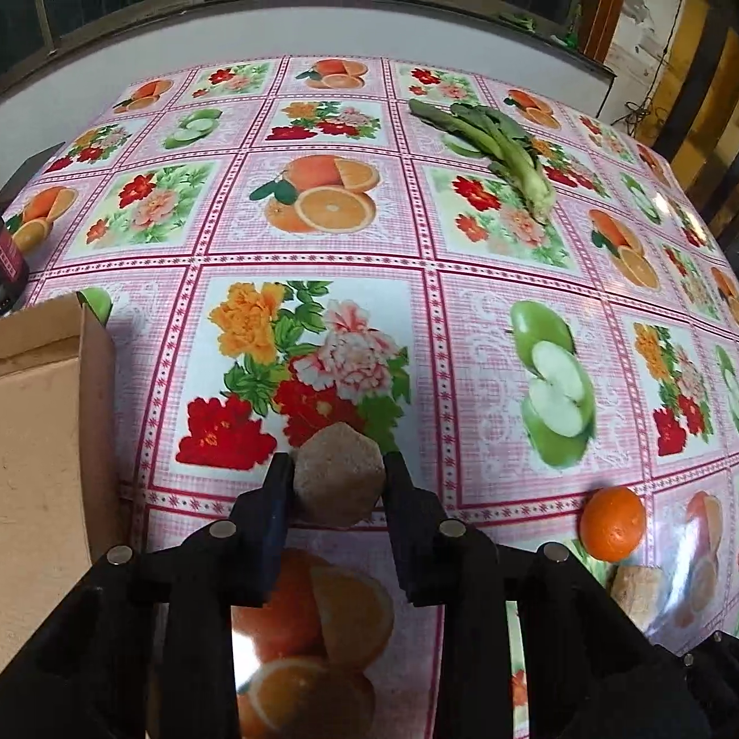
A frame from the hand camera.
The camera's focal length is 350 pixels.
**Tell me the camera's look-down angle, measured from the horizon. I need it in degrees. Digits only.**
64

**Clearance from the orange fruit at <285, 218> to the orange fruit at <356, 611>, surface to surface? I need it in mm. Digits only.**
164

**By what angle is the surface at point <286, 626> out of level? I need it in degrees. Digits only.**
1

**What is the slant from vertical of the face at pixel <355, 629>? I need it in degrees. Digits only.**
89

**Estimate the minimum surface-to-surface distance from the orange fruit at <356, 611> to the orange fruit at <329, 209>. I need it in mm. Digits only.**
164

